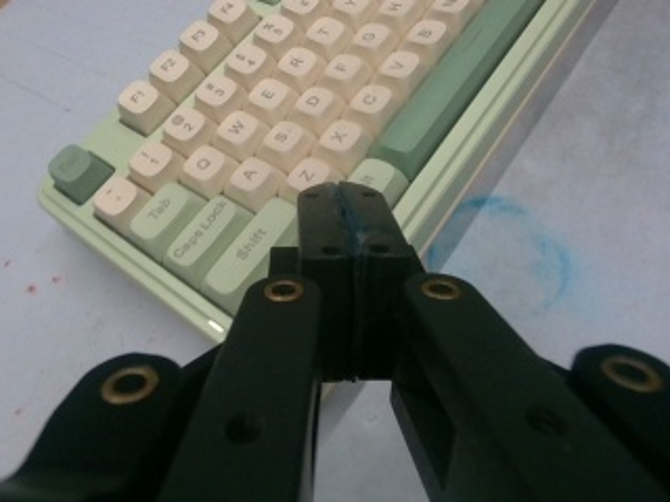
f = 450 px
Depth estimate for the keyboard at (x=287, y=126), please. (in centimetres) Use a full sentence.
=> The keyboard at (x=287, y=126) lies at roughly 16.4 cm from the camera.
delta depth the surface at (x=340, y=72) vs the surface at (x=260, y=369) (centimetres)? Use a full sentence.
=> The surface at (x=340, y=72) sits deeper in the scene than the surface at (x=260, y=369), by 11.2 cm.
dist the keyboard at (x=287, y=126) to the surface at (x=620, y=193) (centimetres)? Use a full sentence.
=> A straight line from the keyboard at (x=287, y=126) to the surface at (x=620, y=193) would be 11.9 cm long.
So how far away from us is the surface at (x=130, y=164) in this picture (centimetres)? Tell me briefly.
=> The surface at (x=130, y=164) sits 16.4 cm from the camera.
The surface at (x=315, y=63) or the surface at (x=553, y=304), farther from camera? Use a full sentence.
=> Between the surface at (x=315, y=63) and the surface at (x=553, y=304), the more distant from the lens is the surface at (x=315, y=63).
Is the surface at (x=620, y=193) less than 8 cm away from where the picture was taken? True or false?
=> false
